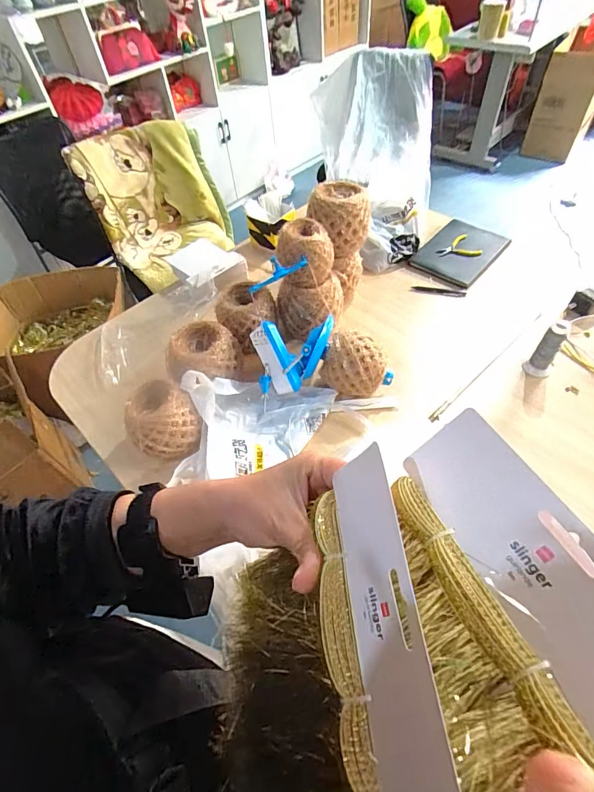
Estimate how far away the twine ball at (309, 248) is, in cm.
90.5
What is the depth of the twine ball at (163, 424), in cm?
81.1
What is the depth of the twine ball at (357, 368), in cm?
86.4
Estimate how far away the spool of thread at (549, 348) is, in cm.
85.9
